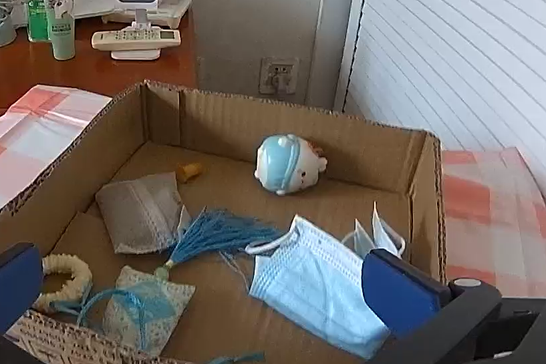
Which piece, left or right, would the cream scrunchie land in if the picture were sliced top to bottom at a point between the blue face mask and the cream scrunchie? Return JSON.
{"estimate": "left"}
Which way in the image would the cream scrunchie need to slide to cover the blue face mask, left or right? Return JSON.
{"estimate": "right"}
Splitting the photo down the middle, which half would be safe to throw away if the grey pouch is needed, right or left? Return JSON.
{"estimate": "right"}
